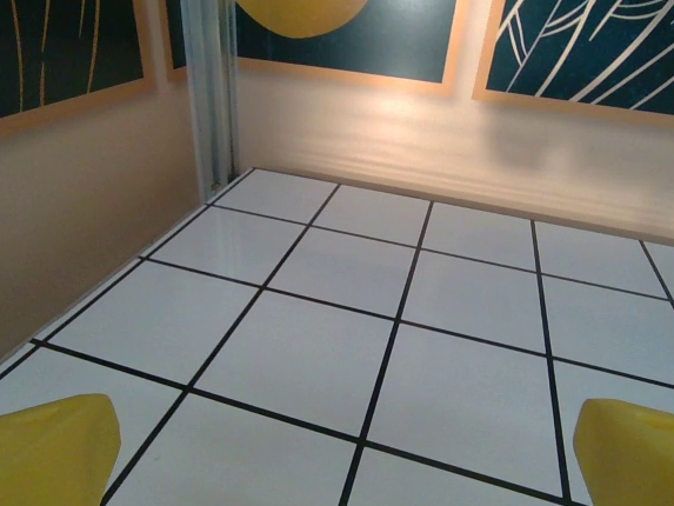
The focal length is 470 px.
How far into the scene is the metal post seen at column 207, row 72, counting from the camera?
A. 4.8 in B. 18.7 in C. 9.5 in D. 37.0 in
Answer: B.
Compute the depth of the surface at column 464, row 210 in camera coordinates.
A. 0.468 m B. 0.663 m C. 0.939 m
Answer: A.
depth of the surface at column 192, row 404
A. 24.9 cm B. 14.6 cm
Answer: A.
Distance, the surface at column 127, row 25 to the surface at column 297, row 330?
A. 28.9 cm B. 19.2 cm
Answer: A.
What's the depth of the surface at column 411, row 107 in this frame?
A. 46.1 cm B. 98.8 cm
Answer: A.
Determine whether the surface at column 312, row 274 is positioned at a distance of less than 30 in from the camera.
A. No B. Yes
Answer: B.
